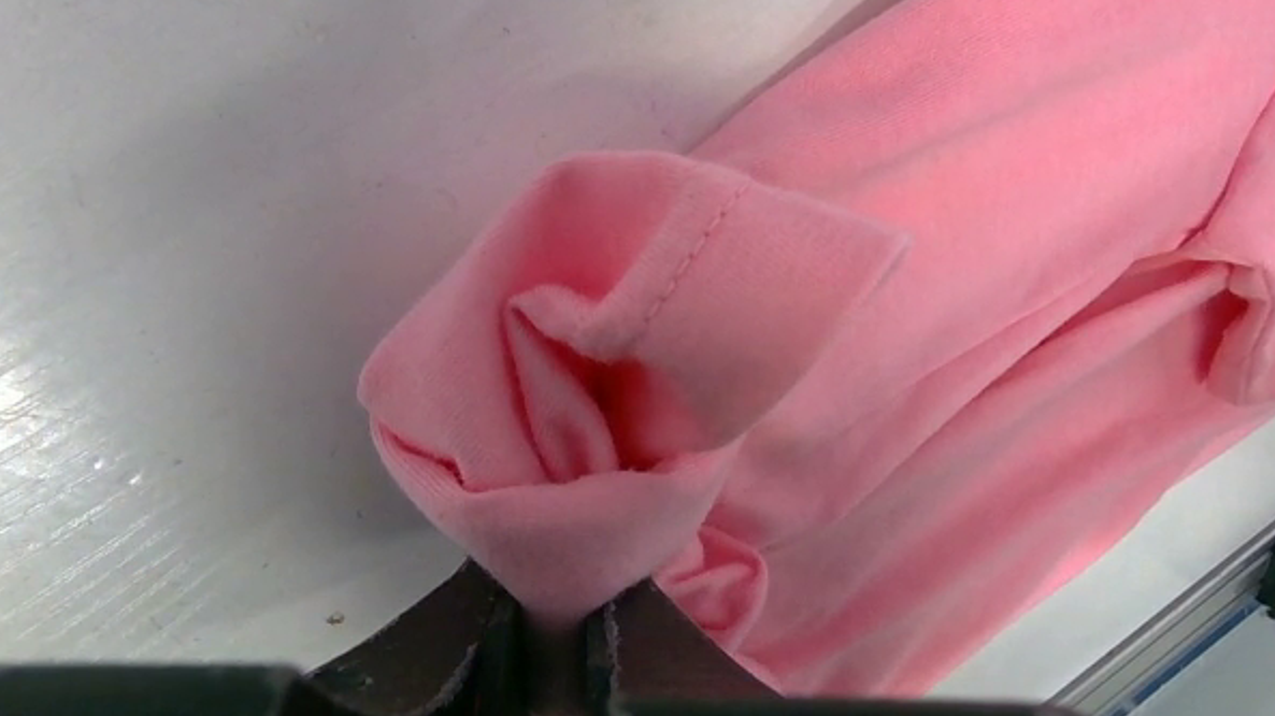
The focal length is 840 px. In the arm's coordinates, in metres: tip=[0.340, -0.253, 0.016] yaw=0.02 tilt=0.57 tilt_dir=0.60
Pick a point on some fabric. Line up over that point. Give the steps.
Fabric: pixel (848, 370)
Where the gripper would land: (561, 517)
Offset right in the image ~ 0.059 m
Offset up in the image ~ 0.018 m
Image right, in the arm's axes = (cos(yaw), sin(yaw)) = (cos(0.02), sin(0.02)) = (1.000, 0.020)
Image up, in the arm's axes = (-sin(yaw), cos(yaw)) = (-0.020, 1.000)
Move = offset right * image right + offset up * image up = 0.059 * (1.000, 0.020) + 0.018 * (-0.020, 1.000) = (0.059, 0.019) m
New position = tip + move = (0.340, -0.253) + (0.059, 0.019) = (0.399, -0.234) m
Distance to move = sqrt(0.059**2 + 0.019**2) = 0.062 m
Already lined up (within 0.02 m)? 0.062 >= 0.02, so no
